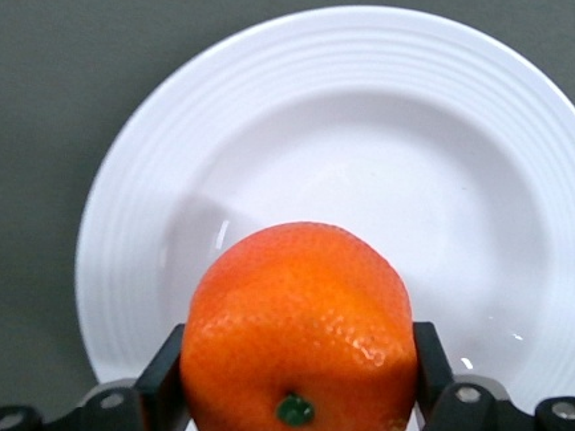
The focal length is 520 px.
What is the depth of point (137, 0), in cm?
21.3
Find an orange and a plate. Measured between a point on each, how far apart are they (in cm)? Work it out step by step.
Orange: at (298, 352), depth ≈ 12.1 cm
Plate: at (149, 208), depth ≈ 20.0 cm
Offset in the image plane ≈ 7.0 cm
Depth offset = 20.0 - 12.1 = 7.9 cm
Distance = sqrt(offset in the image plane^2 + depth offset^2) = sqrt(7.0^2 + 7.9^2) = 10.6 cm
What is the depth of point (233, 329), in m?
0.123
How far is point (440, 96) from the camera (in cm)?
20.7
